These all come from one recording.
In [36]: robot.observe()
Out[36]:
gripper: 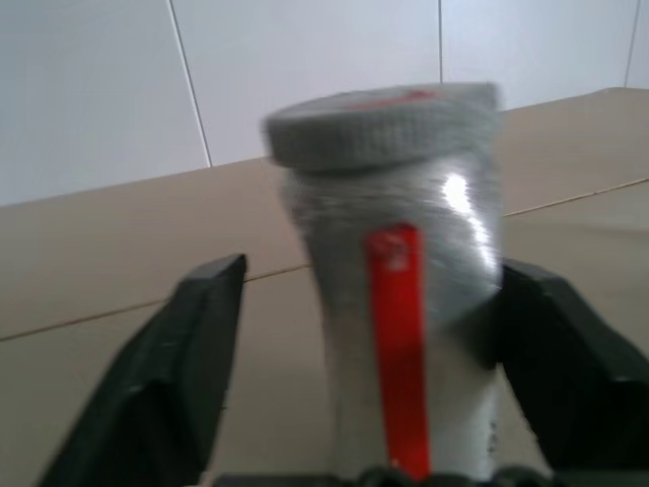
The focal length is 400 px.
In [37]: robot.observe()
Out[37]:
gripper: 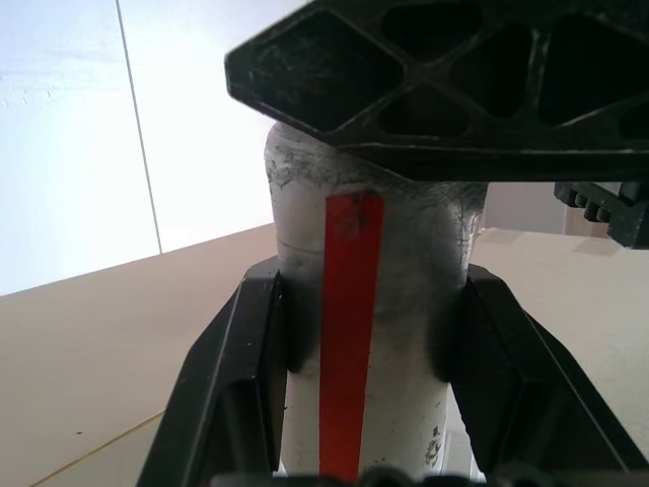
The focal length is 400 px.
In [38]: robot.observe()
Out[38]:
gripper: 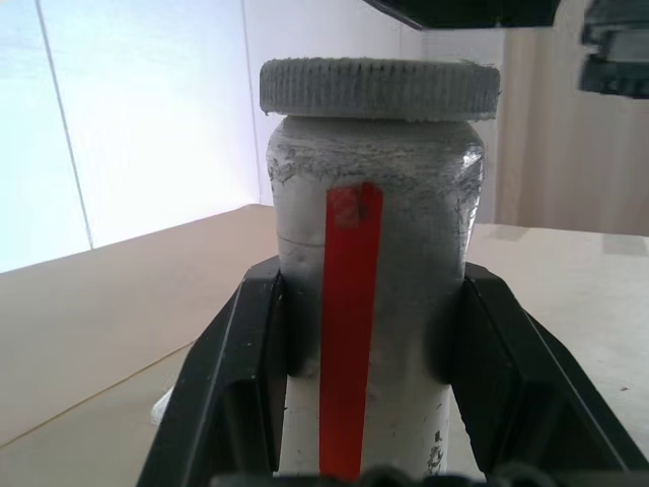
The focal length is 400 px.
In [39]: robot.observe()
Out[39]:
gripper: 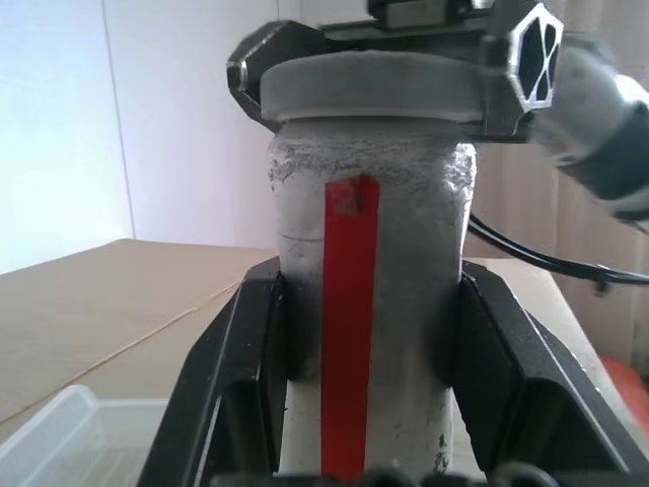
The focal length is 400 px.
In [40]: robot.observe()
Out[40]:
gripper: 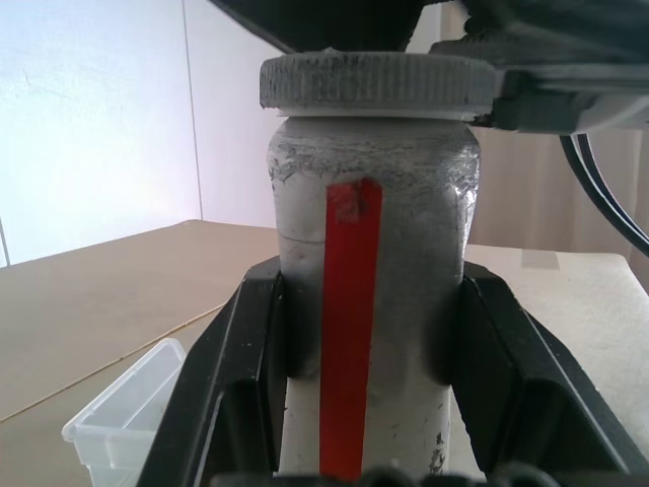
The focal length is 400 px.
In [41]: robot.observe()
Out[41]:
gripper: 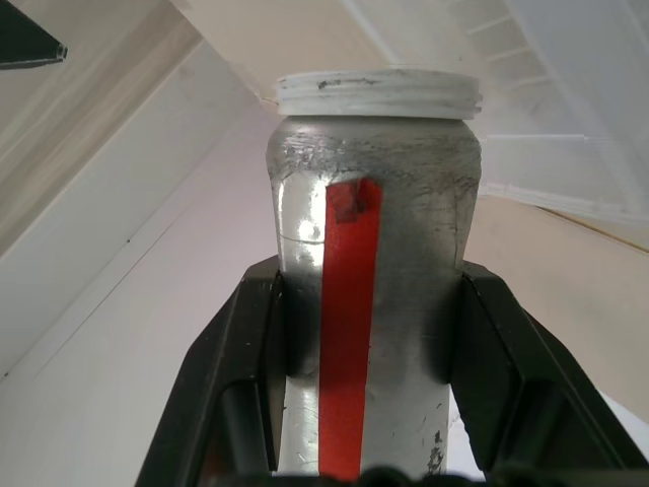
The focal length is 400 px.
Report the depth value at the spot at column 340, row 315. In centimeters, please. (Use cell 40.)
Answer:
Approx. 7.3 centimetres
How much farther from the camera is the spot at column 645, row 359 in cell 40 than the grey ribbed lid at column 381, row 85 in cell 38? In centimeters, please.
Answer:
24.5 centimetres
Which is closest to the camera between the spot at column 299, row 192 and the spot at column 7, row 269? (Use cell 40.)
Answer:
The spot at column 299, row 192
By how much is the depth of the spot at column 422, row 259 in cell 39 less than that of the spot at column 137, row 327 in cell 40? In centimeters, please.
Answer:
31.8 centimetres
